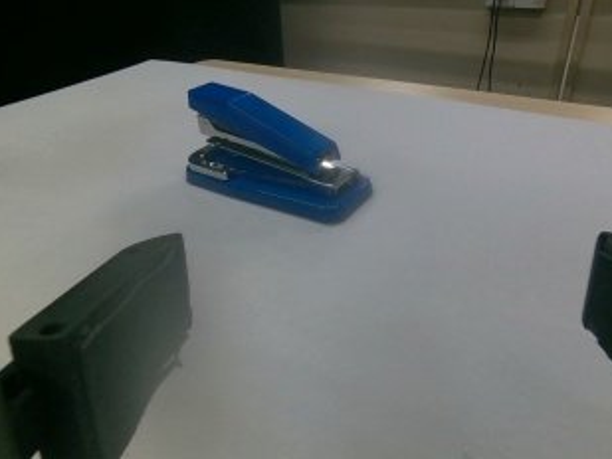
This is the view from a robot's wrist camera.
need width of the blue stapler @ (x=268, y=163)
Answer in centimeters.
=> 5.9 cm
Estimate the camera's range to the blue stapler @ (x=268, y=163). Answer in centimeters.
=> 27.8 cm
